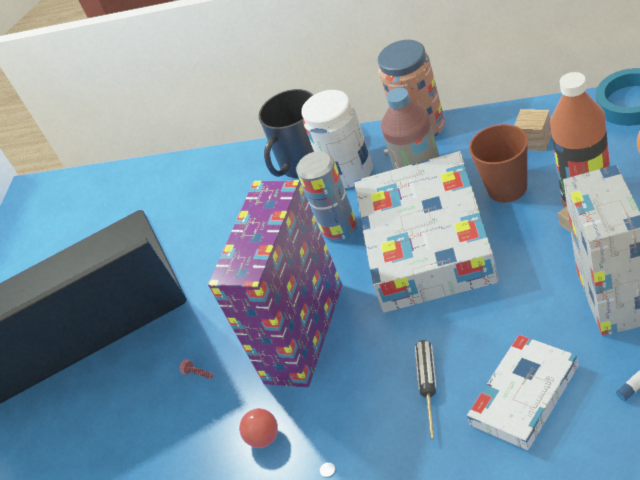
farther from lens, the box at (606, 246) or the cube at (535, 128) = the cube
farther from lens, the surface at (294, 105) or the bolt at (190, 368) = the surface at (294, 105)
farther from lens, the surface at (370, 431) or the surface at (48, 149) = the surface at (48, 149)
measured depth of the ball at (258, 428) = 4 feet
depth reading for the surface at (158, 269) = 4 feet
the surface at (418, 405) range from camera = 4 feet
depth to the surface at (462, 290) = 4 feet
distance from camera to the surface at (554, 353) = 4 feet
